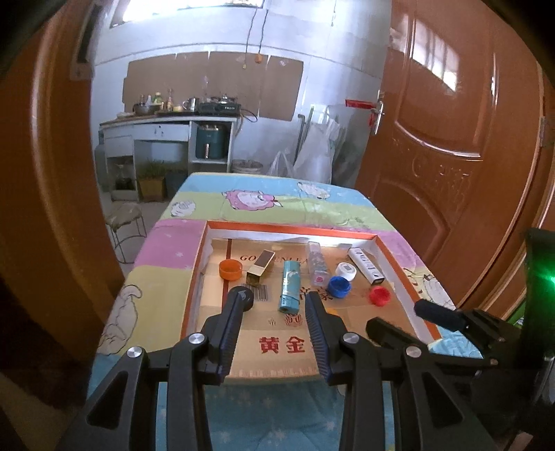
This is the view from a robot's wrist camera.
1. What's the camera's distance to the gold box at [260, 266], in mm? Digits only.
261
2. What's the camera's distance to the point at [114, 144], in mm? Digits only.
1264
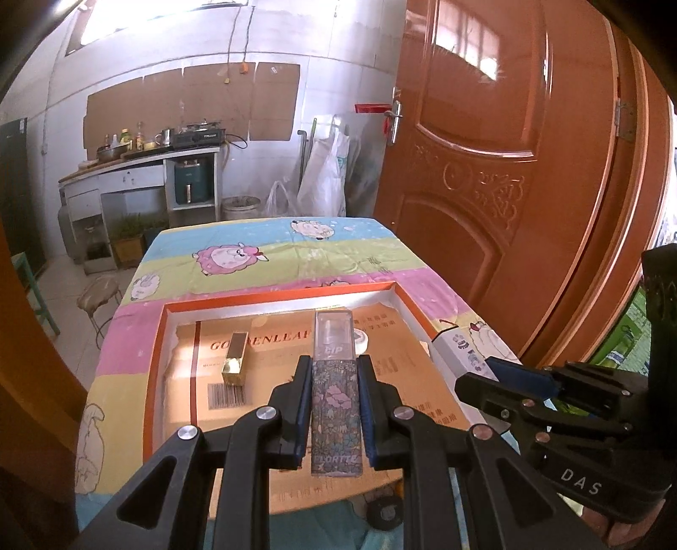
3. What's the camera's distance to the tray at [153, 381], in mm? Digits only.
184
4. What's the camera's distance to the point at [129, 317], in mm? Digits only.
264
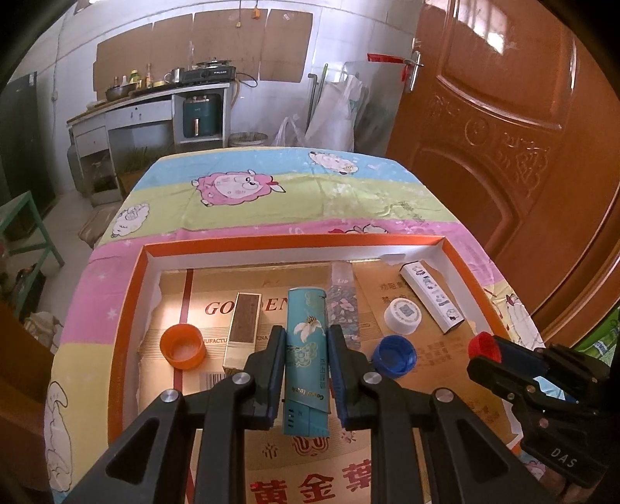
5. What's the camera's distance to the brown-and-gold box at [242, 330], in mm? Digits only.
140
6. What's the camera's distance to the orange cap at [183, 347], in mm? Digits only.
140
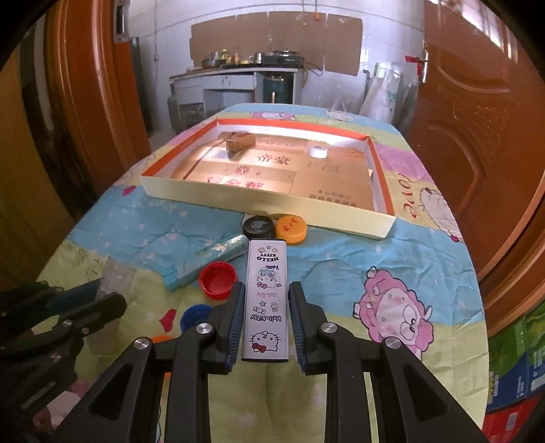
7. What's the camera's distance to the quilt at [340, 269], in mm? Digits only.
173
8. What's the camera's distance to the white roll at [317, 151], in mm? Digits only.
292
